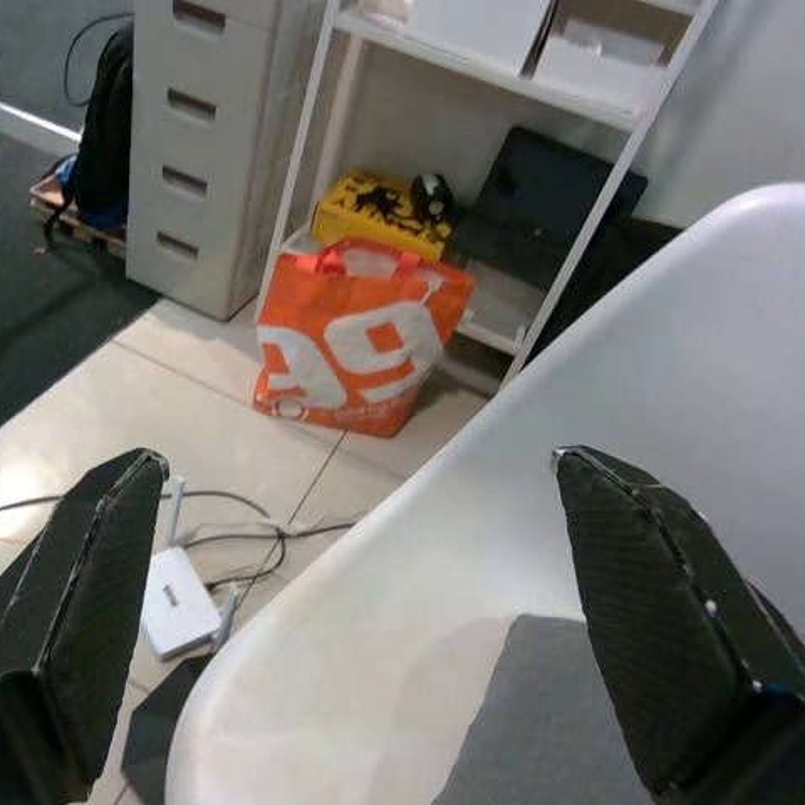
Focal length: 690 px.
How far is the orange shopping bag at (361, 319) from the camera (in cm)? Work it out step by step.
True size ≈ 31.3 cm
Edge pixels: (330, 424), (383, 246)
Size in the image = √((383 − 330)² + (424 − 246)²) = 186 px
Depth = focal length × true size ÷ size in the image = 690 × 31.3 ÷ 186 = 116.1 cm
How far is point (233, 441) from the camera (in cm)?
112.8
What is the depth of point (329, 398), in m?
1.149
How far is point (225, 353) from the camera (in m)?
1.267
